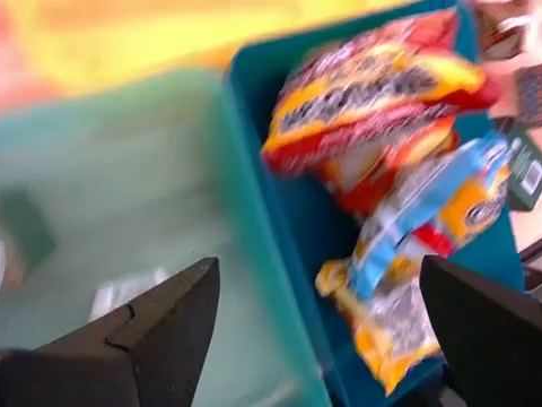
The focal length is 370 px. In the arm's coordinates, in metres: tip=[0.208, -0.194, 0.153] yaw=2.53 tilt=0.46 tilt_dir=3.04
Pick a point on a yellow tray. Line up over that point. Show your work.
Yellow tray: at (97, 43)
Going straight down, the gripper lands at: (210, 205)
Gap right in the picture ≈ -0.067 m
Gap up in the picture ≈ 0.104 m
Picture right, in the arm's axes = (cos(yaw), sin(yaw)) = (cos(2.53), sin(2.53)) = (-0.819, 0.574)
Picture up, in the arm's axes = (-sin(yaw), cos(yaw)) = (-0.574, -0.819)
Move = gap right × picture right + gap up × picture up = -0.067 × (-0.819, 0.574) + 0.104 × (-0.574, -0.819) = (-0.005, -0.124) m
Goal = tip + move = (0.208, -0.194) + (-0.005, -0.124) = (0.203, -0.318) m
Length of the move = √((-0.005)² + (-0.124)²) = 0.124 m
Lined up already (within 0.02 m)? 0.124 ≥ 0.02, so no
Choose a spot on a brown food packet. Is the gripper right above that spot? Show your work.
Brown food packet: at (501, 16)
Going straight down, the gripper lands at: (210, 205)
Gap right in the picture ≈ 0.261 m
Gap up in the picture ≈ 0.160 m
Picture right, in the arm's axes = (cos(yaw), sin(yaw)) = (cos(2.53), sin(2.53)) = (-0.819, 0.574)
Picture up, in the arm's axes = (-sin(yaw), cos(yaw)) = (-0.574, -0.819)
Move = gap right × picture right + gap up × picture up = 0.261 × (-0.819, 0.574) + 0.160 × (-0.574, -0.819) = (-0.306, 0.019) m
Goal = tip + move = (0.208, -0.194) + (-0.306, 0.019) = (-0.098, -0.175) m
Length of the move = √((-0.306)² + 0.019²) = 0.307 m
Lined up (within 0.02 m)? 0.307 ≥ 0.02, so no
